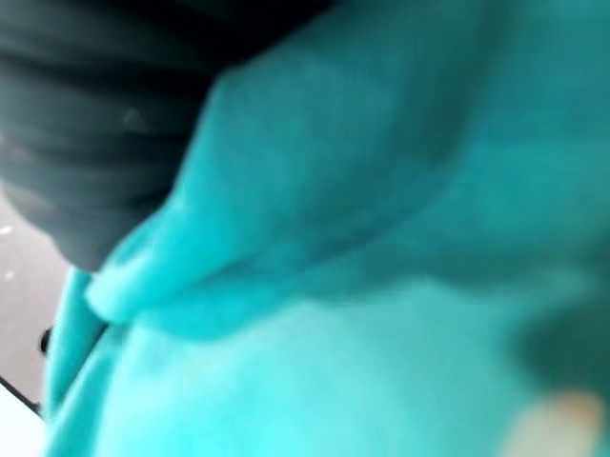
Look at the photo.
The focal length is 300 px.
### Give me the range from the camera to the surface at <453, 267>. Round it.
Roughly 7 cm.

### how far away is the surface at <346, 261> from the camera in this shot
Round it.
Roughly 7 cm.

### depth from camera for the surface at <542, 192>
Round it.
Roughly 6 cm.

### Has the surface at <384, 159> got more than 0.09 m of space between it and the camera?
No.

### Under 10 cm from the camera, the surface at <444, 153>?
Yes.

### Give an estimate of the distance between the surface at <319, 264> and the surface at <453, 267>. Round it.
Roughly 3 cm.

